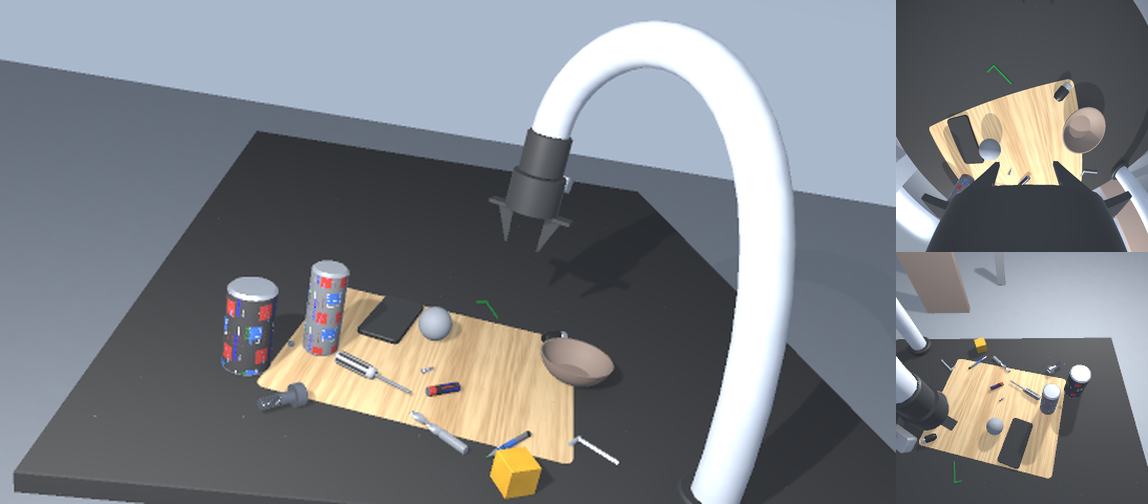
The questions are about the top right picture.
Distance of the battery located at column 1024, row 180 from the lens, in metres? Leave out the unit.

0.320

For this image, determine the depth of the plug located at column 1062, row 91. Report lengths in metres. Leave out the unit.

0.218

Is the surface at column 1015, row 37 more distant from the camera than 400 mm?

No

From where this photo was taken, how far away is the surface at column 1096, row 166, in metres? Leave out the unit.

0.316

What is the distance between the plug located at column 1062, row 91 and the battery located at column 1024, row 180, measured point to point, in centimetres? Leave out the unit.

26.5

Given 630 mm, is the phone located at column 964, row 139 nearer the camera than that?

Yes

